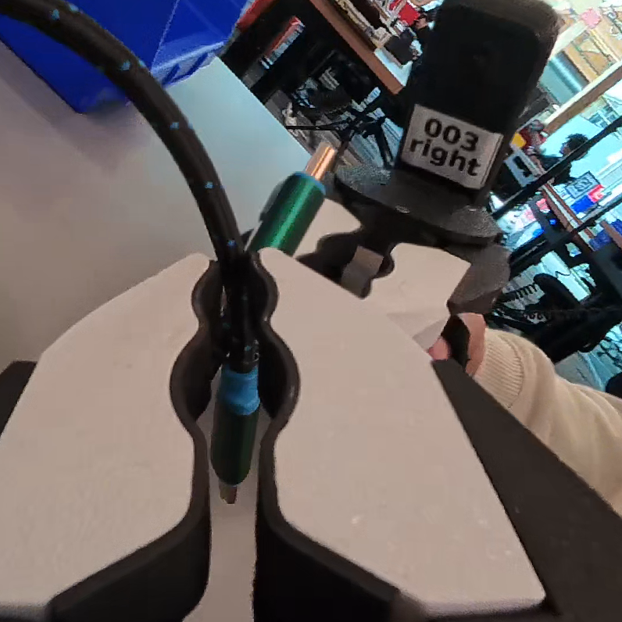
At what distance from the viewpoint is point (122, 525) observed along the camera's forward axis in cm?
6.9

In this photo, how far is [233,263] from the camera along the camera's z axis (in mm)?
130

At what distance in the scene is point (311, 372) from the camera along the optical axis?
0.09m

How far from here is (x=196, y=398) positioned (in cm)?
9.9

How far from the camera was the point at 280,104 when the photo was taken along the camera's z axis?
3.71 metres
